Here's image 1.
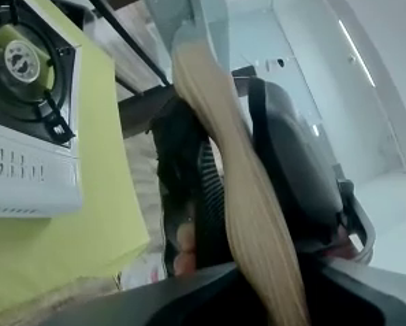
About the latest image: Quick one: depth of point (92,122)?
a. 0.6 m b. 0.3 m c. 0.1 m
a

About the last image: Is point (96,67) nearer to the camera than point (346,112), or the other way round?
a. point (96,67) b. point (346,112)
a

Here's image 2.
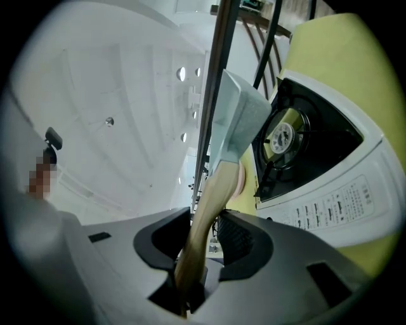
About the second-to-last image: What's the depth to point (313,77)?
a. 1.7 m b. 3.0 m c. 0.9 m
b

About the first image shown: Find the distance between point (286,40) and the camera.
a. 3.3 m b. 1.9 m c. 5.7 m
a

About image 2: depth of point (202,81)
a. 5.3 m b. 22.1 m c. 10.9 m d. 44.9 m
a

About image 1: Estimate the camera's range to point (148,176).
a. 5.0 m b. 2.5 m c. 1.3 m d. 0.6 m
b

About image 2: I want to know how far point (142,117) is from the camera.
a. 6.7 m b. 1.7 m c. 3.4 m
c

